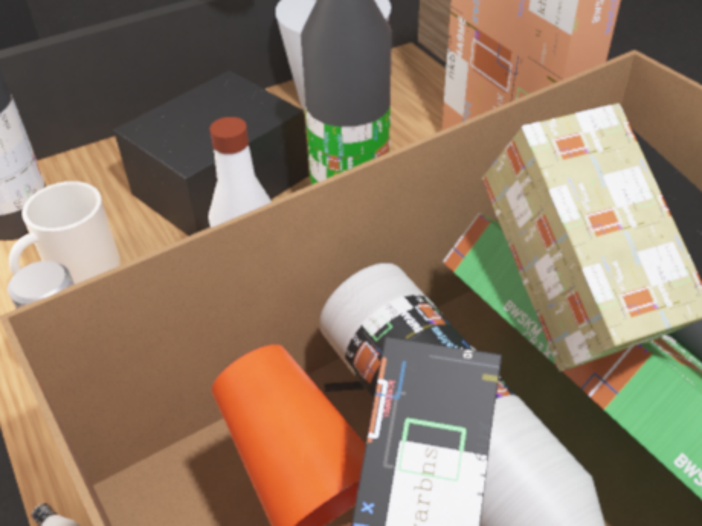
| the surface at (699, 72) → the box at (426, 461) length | 2.327 m |
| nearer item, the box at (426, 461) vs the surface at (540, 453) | the box at (426, 461) |
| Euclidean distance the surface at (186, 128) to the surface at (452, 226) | 0.342 m |
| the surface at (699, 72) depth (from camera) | 2.396 m |
